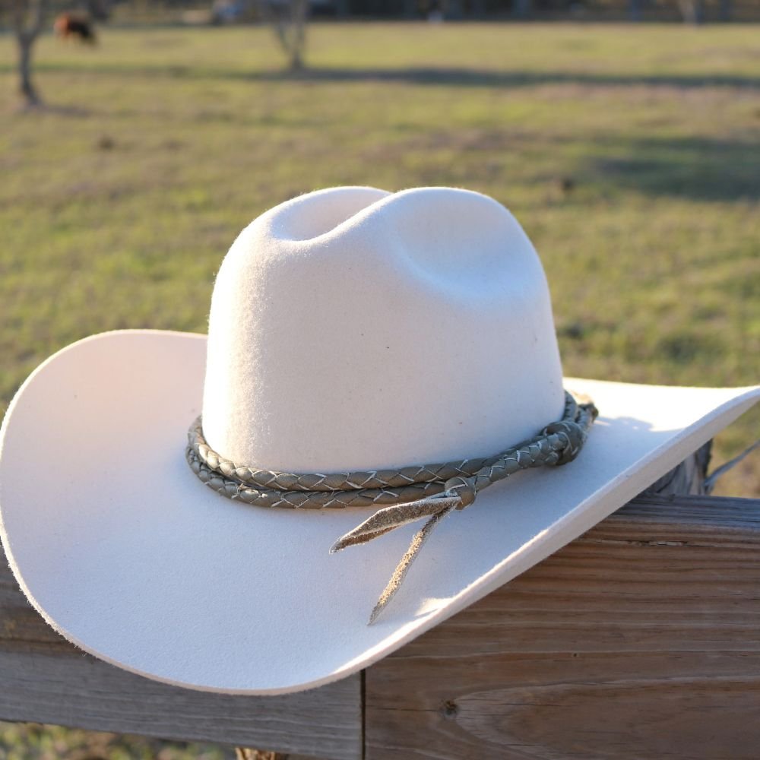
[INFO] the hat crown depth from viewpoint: 74.2 cm
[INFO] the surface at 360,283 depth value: 74.3 cm
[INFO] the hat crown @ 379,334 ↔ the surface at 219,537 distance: 13.4 cm
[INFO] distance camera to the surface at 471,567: 70.7 cm
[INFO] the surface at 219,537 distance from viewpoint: 76.4 cm
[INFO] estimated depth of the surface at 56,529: 77.3 cm
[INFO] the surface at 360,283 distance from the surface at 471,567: 15.1 cm
